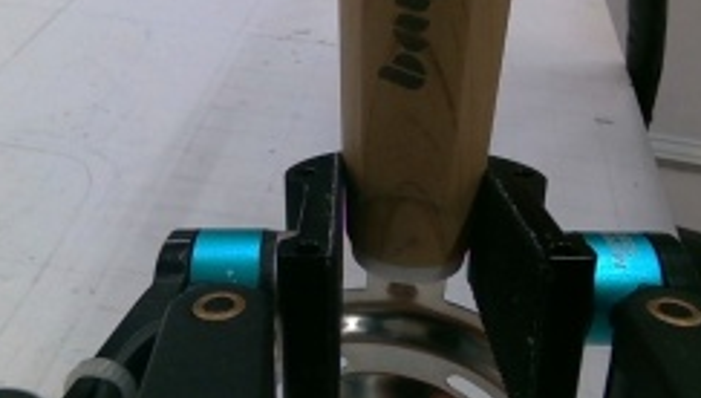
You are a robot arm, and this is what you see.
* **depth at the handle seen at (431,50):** 8cm
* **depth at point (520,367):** 8cm
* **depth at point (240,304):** 7cm
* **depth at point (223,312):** 7cm
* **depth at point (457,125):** 8cm
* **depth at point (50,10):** 42cm
